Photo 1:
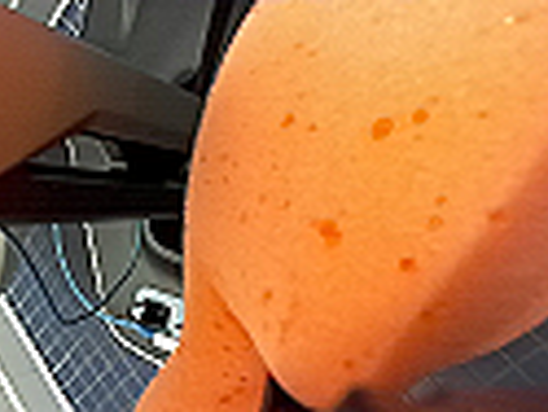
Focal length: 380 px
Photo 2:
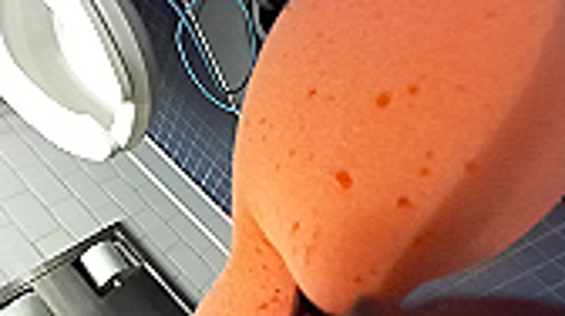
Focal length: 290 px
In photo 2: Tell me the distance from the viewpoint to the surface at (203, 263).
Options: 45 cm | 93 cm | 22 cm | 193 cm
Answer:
93 cm
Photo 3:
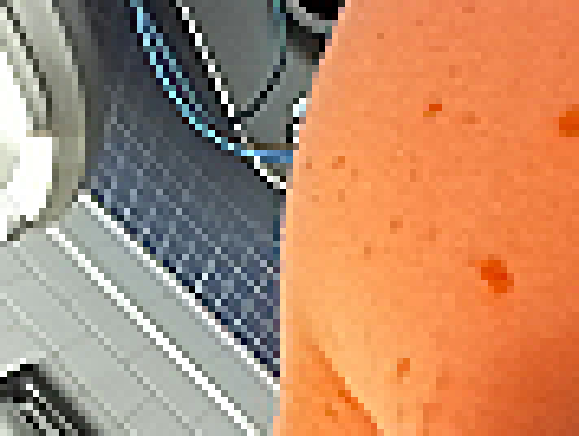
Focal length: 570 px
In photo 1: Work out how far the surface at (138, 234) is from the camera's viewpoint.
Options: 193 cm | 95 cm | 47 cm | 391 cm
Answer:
47 cm
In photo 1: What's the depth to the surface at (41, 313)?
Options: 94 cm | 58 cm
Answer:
94 cm
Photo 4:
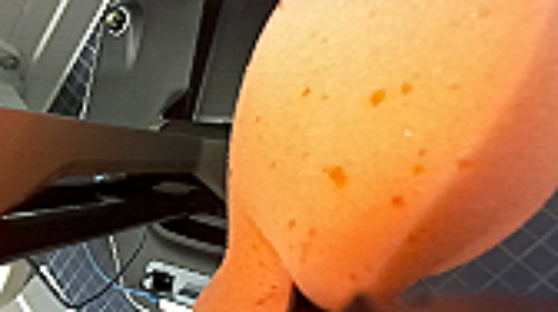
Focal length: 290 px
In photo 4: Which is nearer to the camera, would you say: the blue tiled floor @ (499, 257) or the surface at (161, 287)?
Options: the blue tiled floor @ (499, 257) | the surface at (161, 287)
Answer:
the surface at (161, 287)
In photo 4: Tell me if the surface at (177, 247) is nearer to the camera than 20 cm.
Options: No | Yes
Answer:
No
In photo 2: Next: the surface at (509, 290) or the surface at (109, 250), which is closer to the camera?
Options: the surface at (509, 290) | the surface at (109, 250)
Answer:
the surface at (509, 290)
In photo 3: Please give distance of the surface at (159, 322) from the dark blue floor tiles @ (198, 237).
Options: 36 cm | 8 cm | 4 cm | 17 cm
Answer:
17 cm
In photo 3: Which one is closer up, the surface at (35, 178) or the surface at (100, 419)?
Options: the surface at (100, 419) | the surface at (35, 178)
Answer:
the surface at (35, 178)
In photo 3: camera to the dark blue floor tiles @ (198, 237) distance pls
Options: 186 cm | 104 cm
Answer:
104 cm
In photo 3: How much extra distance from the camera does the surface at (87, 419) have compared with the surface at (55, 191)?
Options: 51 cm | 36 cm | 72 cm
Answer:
36 cm
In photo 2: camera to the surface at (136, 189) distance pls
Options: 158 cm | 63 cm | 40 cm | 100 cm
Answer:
100 cm
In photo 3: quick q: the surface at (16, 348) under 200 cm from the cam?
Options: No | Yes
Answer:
Yes
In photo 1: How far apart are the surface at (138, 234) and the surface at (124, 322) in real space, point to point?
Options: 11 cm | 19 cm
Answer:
11 cm
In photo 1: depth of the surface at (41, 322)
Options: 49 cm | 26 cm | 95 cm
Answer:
95 cm
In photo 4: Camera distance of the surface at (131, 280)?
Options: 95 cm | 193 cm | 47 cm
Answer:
47 cm
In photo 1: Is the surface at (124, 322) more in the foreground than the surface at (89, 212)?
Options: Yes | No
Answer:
No
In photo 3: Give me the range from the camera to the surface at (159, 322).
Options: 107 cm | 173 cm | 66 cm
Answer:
107 cm
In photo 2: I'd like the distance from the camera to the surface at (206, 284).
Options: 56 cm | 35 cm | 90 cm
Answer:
90 cm
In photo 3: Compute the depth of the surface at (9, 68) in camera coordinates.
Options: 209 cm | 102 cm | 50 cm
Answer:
50 cm
